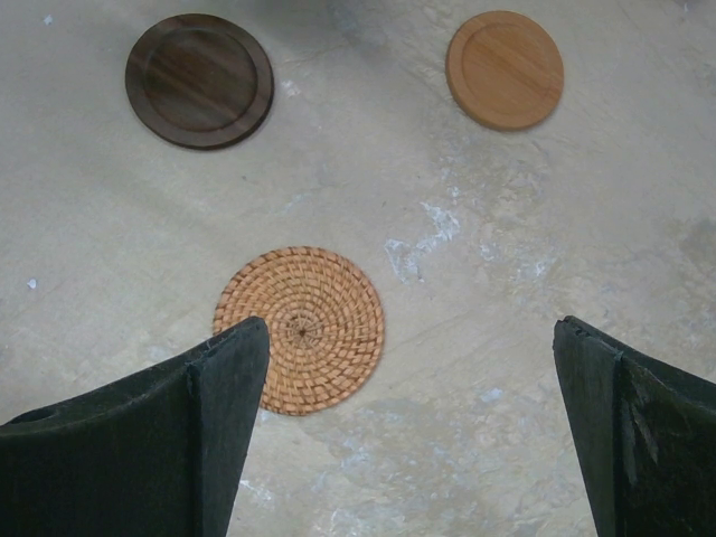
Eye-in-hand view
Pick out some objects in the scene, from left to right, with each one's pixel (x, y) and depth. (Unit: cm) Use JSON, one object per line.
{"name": "dark brown wooden coaster", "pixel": [196, 81], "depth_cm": 31.0}
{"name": "round woven placemat", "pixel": [323, 317], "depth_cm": 31.5}
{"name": "light brown wooden coaster", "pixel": [503, 69], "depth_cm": 35.3}

